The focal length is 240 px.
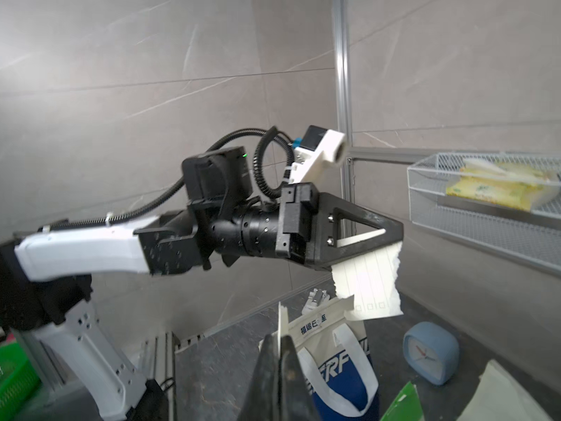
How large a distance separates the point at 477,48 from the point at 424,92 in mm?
124

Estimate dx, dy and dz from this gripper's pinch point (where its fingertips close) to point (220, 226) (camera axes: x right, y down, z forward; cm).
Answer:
(-6.6, -3.5, 15.8)

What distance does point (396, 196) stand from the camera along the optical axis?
0.741 metres

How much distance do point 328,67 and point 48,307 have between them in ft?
2.896

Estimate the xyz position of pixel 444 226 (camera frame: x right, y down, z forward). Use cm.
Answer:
(36.2, 3.4, 51.6)

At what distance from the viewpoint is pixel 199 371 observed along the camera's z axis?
61.7cm

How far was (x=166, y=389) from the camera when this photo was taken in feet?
1.894

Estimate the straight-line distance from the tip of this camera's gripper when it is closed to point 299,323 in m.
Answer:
0.290

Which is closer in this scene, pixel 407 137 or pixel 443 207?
pixel 443 207

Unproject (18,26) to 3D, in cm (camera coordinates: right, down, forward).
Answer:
(-54.0, -35.5, 48.9)

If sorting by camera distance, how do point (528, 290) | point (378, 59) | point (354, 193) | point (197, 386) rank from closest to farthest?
1. point (528, 290)
2. point (197, 386)
3. point (378, 59)
4. point (354, 193)

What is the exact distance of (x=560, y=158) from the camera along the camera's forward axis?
0.389m

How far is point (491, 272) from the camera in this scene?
54.3 cm

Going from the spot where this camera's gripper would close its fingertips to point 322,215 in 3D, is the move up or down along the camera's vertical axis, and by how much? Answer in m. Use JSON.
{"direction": "up", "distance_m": 0.047}

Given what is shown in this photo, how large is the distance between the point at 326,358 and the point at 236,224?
27.9 centimetres

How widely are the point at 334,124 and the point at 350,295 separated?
748 mm

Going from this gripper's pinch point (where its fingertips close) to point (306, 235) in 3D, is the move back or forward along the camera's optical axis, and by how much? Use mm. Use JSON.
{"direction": "forward", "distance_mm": 114}

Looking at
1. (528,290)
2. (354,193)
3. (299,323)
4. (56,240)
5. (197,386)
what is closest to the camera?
(56,240)

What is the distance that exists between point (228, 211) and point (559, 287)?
0.632m

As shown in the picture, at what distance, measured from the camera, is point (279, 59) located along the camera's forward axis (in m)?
0.723

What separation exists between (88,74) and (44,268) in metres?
0.466

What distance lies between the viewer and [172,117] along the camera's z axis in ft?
2.087

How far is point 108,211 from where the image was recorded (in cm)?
61.9

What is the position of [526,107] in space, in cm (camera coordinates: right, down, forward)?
(44.5, -17.4, 42.2)

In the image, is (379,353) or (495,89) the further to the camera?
(379,353)

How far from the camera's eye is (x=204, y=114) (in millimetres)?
667

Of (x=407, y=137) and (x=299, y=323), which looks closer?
(x=299, y=323)
